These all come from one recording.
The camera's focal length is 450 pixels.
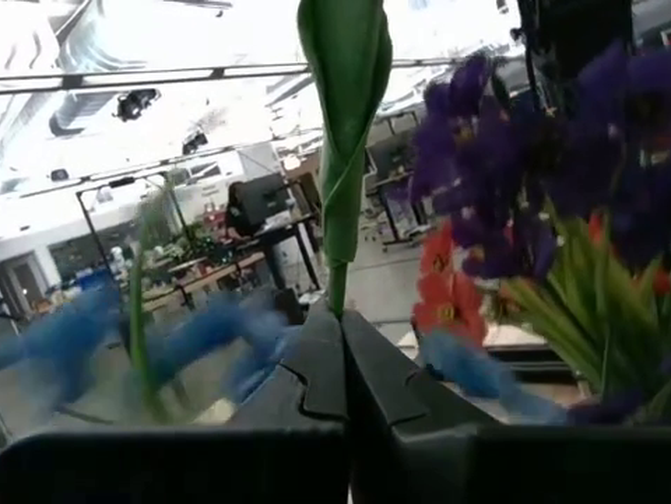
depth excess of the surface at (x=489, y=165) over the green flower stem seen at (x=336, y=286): 3 cm
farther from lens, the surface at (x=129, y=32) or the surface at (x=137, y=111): The surface at (x=137, y=111)
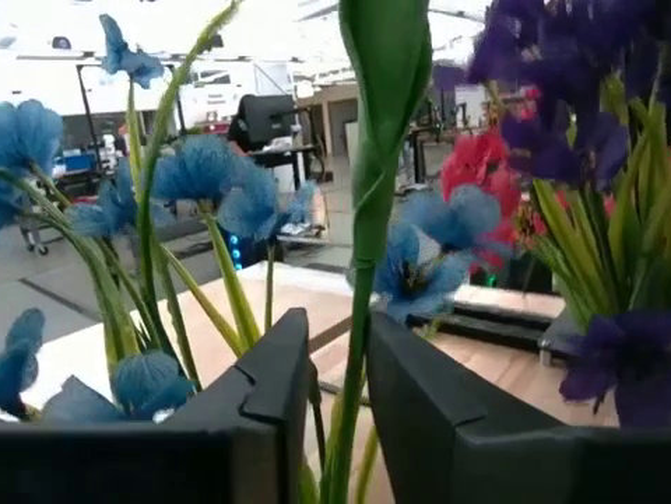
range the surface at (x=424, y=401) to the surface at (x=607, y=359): 6 cm
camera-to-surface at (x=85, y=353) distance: 34 cm
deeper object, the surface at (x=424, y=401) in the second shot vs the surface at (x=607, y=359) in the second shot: The surface at (x=607, y=359) in the second shot
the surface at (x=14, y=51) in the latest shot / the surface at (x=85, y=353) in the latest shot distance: 502 cm
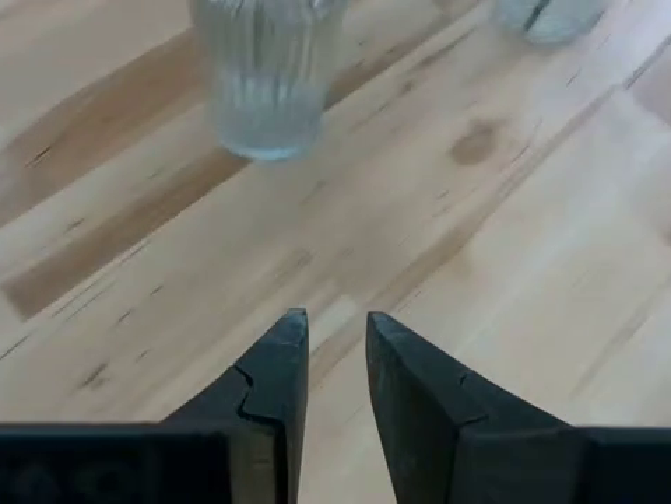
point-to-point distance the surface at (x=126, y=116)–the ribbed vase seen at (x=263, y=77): 9 cm
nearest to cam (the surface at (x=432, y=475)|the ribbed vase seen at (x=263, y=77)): The surface at (x=432, y=475)
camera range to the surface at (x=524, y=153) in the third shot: 25 cm
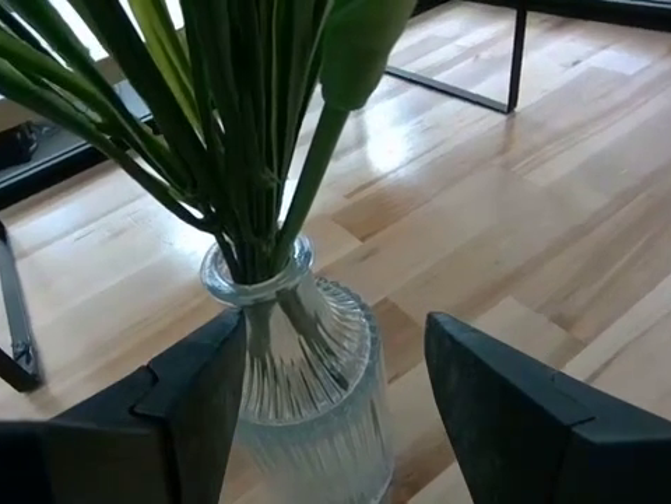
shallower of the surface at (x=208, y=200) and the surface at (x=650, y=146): The surface at (x=208, y=200)
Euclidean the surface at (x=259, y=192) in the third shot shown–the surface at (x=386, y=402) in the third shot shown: 15 cm
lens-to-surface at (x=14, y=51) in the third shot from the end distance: 400 cm
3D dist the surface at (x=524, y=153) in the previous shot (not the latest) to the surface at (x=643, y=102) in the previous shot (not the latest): 9 cm
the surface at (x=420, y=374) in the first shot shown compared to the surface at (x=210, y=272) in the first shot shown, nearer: The surface at (x=420, y=374) in the first shot shown
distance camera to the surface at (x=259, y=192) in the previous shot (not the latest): 22 cm
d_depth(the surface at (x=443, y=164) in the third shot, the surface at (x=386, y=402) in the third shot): 15 cm
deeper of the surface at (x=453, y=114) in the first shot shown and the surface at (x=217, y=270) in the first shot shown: The surface at (x=217, y=270) in the first shot shown
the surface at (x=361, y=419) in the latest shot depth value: 13 cm
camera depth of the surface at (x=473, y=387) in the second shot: 7 cm
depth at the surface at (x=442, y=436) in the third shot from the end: 7 cm
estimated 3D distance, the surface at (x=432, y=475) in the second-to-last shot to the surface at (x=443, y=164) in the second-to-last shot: 19 cm
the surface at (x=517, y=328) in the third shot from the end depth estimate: 60 cm
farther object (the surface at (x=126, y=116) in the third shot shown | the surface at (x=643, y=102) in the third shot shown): The surface at (x=643, y=102) in the third shot shown
